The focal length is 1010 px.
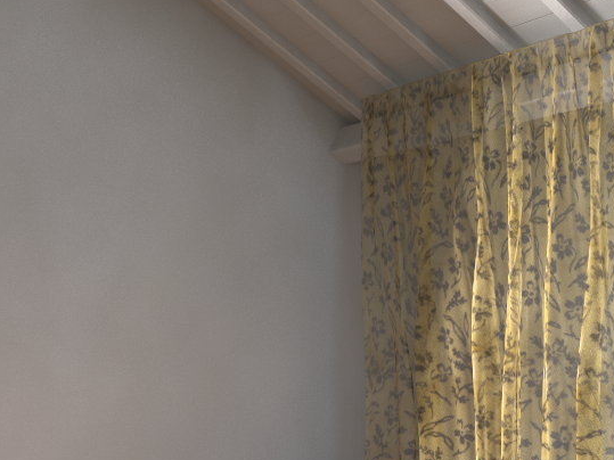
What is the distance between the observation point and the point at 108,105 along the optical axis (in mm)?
5331

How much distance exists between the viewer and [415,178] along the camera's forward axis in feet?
54.0

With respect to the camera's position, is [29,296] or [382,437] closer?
[29,296]

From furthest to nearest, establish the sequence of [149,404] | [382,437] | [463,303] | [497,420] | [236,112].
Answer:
[497,420]
[382,437]
[463,303]
[236,112]
[149,404]

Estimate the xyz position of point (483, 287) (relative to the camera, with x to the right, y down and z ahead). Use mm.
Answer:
(4026, 1319, 23210)

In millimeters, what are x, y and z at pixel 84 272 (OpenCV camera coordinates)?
(-1145, 220, 5163)

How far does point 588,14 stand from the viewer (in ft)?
14.9

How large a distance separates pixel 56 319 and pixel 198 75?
1596 millimetres

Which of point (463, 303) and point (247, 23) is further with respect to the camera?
point (463, 303)

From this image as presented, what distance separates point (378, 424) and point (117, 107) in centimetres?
1150

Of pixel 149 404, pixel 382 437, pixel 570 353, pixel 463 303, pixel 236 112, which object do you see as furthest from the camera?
pixel 382 437

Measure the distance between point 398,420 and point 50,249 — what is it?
36.5 ft

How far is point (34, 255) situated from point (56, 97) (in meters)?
0.83

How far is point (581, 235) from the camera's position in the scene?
45.4 feet

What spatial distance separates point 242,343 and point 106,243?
0.98 meters

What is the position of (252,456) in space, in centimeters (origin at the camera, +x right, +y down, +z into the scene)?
(-31, 127, 564)

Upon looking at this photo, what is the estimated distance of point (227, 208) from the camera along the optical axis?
5696 mm

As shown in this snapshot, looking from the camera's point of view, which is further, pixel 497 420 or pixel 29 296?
pixel 497 420

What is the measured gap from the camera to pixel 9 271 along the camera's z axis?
4.93m

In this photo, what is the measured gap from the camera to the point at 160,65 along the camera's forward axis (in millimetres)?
5530

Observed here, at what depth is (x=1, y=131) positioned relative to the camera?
196 inches

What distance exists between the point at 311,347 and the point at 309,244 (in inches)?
24.1

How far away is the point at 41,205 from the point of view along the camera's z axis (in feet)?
16.6
